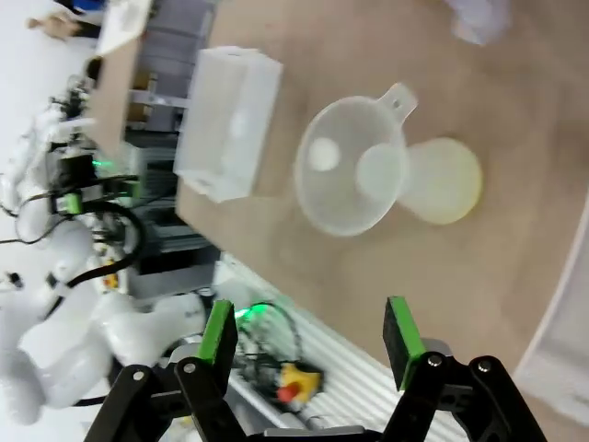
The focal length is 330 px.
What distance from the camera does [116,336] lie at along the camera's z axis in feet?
2.035

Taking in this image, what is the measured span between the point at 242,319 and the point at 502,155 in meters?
0.728

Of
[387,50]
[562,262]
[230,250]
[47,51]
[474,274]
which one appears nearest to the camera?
[562,262]

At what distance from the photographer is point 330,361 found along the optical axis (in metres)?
0.715

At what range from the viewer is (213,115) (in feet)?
2.389

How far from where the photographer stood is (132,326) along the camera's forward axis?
635 mm

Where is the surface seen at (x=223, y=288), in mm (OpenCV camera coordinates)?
(-195, 170, 875)

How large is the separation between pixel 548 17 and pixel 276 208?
0.538m

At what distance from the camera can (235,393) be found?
0.889m

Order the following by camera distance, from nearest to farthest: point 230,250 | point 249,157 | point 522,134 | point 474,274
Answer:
point 522,134 → point 474,274 → point 249,157 → point 230,250

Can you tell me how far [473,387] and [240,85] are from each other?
0.709 metres

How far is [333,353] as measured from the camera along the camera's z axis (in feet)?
2.322

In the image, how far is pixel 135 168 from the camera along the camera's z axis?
5.176 ft

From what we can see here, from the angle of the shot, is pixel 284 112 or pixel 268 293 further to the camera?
pixel 268 293

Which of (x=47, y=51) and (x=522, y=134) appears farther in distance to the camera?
(x=47, y=51)

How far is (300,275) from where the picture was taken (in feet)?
1.892

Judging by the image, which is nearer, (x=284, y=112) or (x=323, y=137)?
(x=323, y=137)

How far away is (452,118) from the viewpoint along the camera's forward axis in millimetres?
378

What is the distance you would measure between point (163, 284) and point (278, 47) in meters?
2.816

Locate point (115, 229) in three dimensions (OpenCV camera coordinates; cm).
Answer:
(-105.3, 2.5, 176.1)

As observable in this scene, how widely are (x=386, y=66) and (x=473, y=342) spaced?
397 mm

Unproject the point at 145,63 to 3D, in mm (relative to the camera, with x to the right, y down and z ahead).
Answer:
(-1618, -1744, 3066)

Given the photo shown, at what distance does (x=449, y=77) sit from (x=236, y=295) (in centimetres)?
71.8
